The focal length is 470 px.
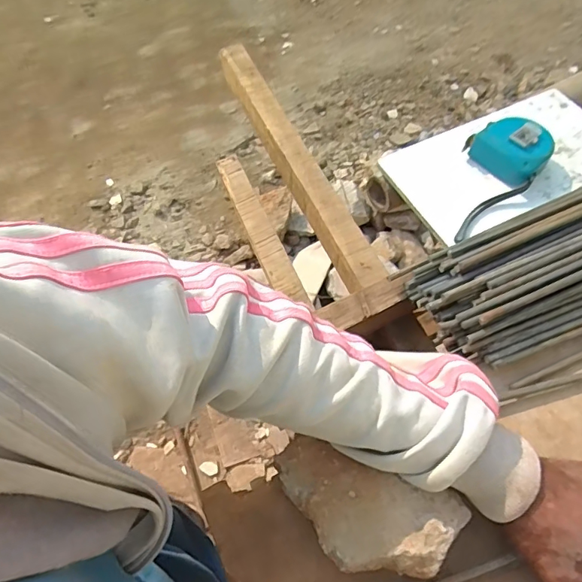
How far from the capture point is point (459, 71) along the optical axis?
91.80 inches

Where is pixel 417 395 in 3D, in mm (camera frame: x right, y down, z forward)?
(87, 72, 323)

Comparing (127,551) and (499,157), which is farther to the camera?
(499,157)

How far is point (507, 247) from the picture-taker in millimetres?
461

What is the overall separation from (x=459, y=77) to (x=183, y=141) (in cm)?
136.5

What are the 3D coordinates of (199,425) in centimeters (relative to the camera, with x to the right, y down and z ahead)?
(-27.7, 41.0, 142.1)

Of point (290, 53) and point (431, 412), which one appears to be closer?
point (431, 412)

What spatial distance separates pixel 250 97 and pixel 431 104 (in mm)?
1733

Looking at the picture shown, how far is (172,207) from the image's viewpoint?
1.871 meters

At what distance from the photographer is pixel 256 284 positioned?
1.092 ft

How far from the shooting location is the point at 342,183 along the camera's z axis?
1.755m

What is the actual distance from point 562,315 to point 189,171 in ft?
5.785

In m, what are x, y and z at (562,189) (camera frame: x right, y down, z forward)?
(0.324, -0.121, 0.559)

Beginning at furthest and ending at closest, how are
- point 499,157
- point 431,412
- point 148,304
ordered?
point 499,157 > point 431,412 > point 148,304

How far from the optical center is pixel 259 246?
1.949 feet

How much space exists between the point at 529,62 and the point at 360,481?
8.546 feet

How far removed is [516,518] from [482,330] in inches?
6.12

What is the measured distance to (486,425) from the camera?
1.015 feet

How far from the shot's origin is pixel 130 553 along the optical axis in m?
0.291

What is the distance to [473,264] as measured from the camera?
0.451m

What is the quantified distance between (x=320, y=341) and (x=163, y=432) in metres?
1.240

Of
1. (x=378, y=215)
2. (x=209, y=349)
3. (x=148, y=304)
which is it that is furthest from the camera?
(x=378, y=215)

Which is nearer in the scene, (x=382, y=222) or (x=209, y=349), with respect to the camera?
(x=209, y=349)
